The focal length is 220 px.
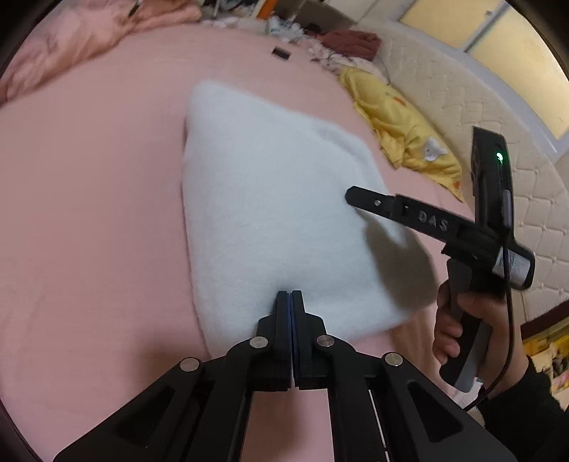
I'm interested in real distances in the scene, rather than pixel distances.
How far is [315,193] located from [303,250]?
0.053 m

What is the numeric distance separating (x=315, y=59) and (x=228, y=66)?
71.1cm

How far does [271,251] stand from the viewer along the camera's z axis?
13.3cm

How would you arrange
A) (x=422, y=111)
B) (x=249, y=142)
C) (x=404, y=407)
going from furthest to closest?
(x=422, y=111) > (x=249, y=142) > (x=404, y=407)

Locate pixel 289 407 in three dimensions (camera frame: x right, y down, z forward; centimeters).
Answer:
(0.4, 12.8, 13.5)

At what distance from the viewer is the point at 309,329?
0.282ft

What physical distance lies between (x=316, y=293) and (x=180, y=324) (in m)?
0.093

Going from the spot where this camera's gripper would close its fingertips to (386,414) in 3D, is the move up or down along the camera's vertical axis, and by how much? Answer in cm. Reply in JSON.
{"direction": "down", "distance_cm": 1.9}

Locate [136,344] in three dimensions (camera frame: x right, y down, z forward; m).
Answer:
(-0.098, 0.068, 0.110)

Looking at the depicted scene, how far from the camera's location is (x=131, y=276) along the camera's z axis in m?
0.127

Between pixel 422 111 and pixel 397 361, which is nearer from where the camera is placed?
pixel 397 361

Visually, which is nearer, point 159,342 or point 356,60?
point 159,342

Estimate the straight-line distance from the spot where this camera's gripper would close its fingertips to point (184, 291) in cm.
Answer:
7.2

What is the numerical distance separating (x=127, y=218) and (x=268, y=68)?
56.4 centimetres

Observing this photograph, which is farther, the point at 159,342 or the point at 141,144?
the point at 141,144

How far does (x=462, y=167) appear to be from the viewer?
0.589 meters

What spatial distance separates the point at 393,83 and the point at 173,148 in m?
1.143

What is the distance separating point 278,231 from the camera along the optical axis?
0.140 metres

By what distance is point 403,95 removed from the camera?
2.488 feet

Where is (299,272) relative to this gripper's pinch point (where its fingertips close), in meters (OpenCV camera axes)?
(0.009, -0.017, 0.001)

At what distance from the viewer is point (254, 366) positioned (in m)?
0.066

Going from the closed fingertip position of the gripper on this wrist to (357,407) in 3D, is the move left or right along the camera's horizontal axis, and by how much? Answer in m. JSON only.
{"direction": "right", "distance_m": 0.020}

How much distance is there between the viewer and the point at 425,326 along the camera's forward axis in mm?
233

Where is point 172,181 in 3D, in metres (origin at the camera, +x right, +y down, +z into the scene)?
(-0.104, -0.057, 0.180)

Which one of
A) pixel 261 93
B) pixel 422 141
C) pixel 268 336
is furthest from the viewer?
pixel 422 141

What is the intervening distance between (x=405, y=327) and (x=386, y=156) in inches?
15.64

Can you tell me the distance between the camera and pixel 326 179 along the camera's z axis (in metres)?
0.184
